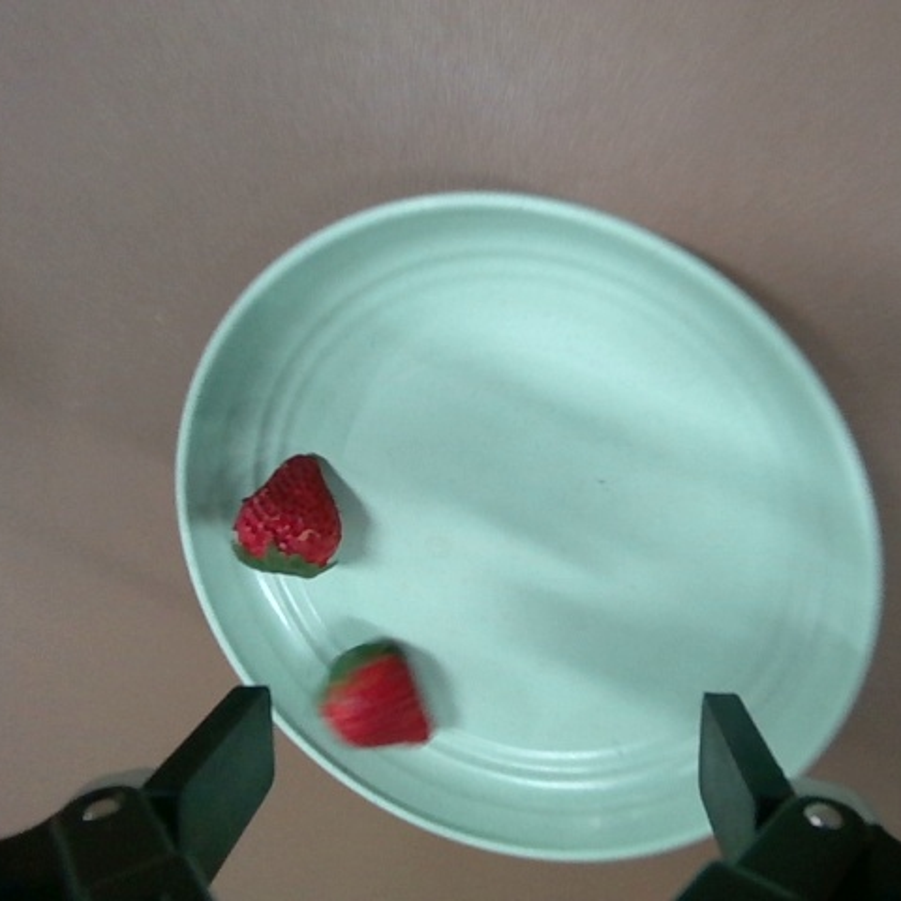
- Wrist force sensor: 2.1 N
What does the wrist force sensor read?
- The wrist force sensor reads 2.1 N.
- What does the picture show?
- Two strawberries lie on a pale green plate on a brownish surface, with a dark gripper's two open fingers at the bottom edge.
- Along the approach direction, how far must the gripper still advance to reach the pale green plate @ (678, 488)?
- 0.040 metres
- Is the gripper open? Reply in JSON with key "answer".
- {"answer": "yes"}
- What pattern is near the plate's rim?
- Concentric ridged rings
